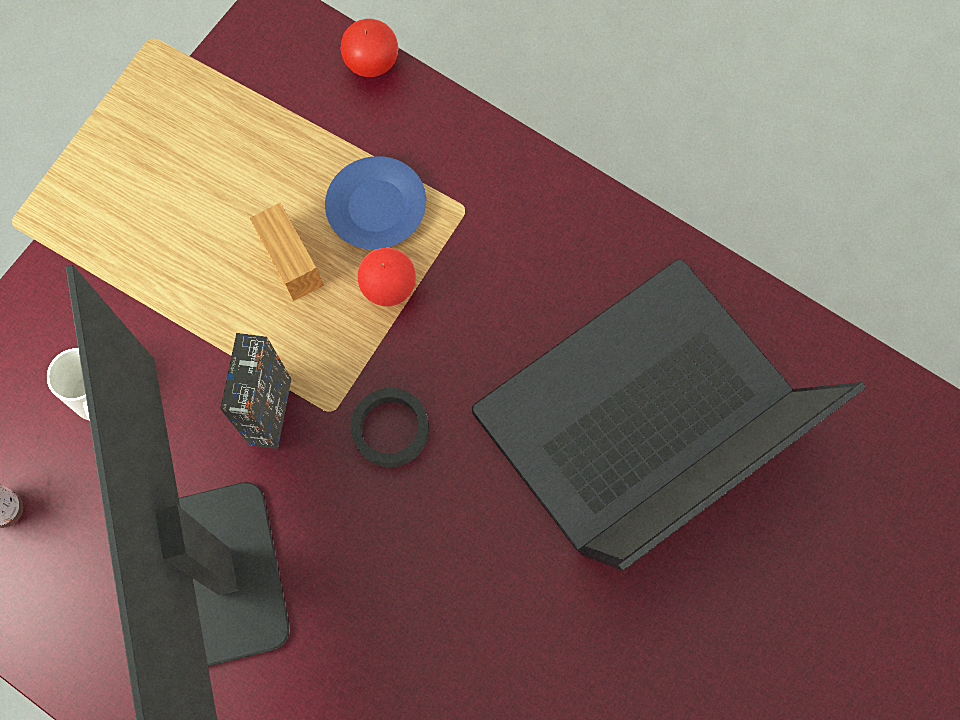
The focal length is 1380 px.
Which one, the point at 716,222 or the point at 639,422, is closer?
the point at 639,422

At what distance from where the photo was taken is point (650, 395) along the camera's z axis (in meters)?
1.803

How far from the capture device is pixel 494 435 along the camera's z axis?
5.893ft

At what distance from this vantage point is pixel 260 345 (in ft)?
5.493

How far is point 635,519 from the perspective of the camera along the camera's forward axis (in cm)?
168.9

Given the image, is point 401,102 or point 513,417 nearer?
point 513,417

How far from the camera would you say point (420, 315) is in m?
1.865

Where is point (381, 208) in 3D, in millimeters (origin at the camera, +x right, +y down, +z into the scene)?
(-136, -209, 1910)

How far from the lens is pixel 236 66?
199.5cm

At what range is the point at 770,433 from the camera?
64.76 inches

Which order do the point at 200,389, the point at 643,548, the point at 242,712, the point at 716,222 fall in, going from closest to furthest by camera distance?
the point at 643,548
the point at 242,712
the point at 200,389
the point at 716,222

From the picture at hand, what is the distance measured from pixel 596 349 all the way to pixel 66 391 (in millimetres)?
701

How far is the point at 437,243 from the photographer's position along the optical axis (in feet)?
6.217

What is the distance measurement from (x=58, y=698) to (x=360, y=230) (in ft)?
2.372

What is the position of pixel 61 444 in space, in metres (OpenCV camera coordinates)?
(-0.554, 0.112, 1.830)

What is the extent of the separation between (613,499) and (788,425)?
0.847 ft

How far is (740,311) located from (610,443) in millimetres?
257
